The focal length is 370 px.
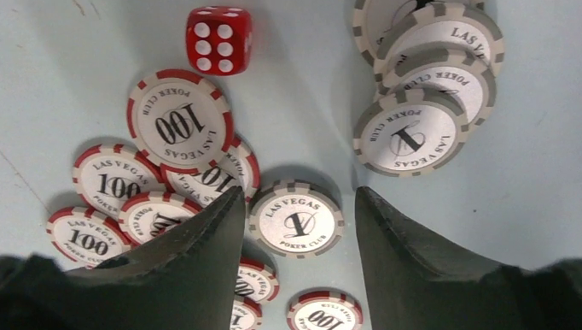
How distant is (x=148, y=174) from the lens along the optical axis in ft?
0.495

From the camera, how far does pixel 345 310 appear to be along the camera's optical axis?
0.622ft

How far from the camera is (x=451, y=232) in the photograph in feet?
0.527

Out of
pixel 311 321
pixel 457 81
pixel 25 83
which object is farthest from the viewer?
pixel 311 321

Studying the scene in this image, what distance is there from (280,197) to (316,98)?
45 millimetres

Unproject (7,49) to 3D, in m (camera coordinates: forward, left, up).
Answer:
(0.129, 0.100, 0.041)

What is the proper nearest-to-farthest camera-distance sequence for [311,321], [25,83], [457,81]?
1. [457,81]
2. [25,83]
3. [311,321]

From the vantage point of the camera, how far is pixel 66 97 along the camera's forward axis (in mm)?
138

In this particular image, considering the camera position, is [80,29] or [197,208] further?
[197,208]

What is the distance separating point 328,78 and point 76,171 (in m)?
0.109

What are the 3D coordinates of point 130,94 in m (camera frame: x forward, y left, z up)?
(0.135, 0.059, 0.026)

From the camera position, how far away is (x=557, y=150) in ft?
0.445

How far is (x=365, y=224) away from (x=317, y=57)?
5.8 cm

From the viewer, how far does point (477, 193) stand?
149 mm

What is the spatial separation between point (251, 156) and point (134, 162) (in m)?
0.048

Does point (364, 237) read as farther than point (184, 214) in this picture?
No

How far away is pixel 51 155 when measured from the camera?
15.2 centimetres

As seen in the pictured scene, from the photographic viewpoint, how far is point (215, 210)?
0.115m

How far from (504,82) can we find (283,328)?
16.4 centimetres

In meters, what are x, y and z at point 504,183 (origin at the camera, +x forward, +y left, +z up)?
(0.145, -0.086, -0.007)

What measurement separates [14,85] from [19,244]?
88 mm

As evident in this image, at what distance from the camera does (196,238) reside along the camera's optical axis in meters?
0.093
